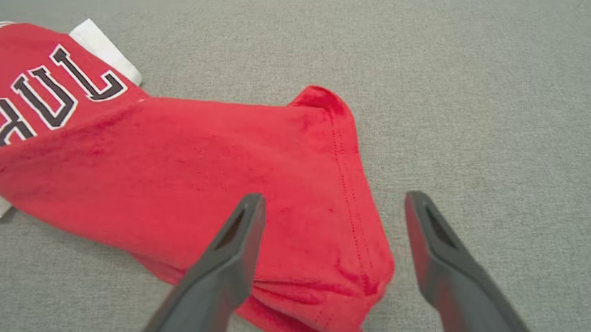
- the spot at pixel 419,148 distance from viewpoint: 10.6 inches
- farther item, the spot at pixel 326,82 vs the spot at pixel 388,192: the spot at pixel 326,82
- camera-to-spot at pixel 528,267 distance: 8.5 inches
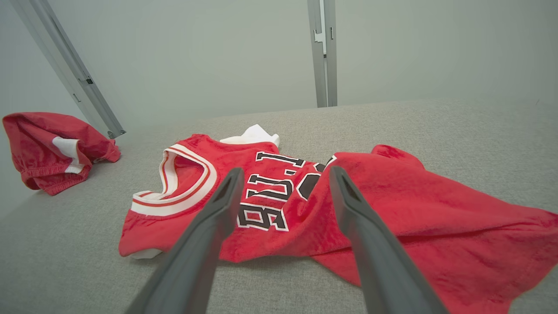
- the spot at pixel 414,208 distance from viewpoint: 6.8 inches
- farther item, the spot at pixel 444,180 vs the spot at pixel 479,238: the spot at pixel 444,180
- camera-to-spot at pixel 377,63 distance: 27.2 inches
